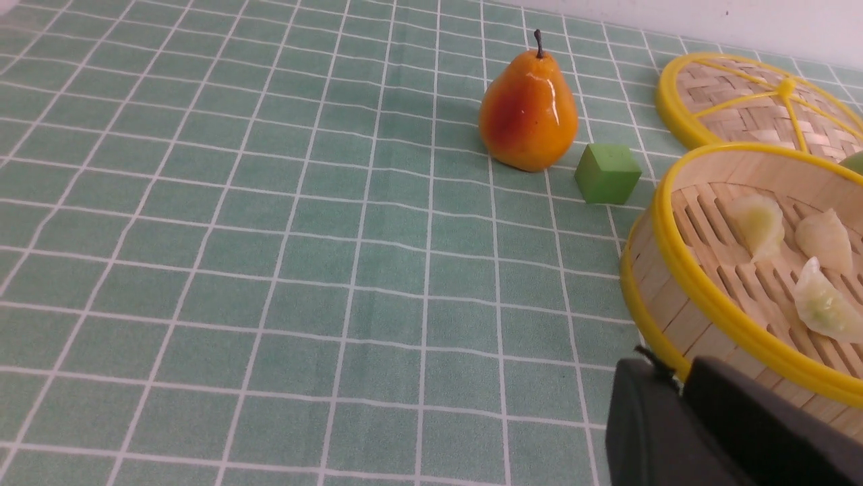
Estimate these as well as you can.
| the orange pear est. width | 77 millimeters |
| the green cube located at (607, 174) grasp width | 50 millimeters |
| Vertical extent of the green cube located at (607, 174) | 34 millimeters |
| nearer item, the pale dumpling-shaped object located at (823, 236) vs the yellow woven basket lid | the pale dumpling-shaped object |
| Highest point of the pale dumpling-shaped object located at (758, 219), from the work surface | 54 millimeters |
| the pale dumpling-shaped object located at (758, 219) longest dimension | 48 millimeters |
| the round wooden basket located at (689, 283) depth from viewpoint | 355 millimeters |
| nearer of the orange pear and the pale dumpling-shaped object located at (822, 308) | the pale dumpling-shaped object |
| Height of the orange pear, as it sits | 85 millimeters |
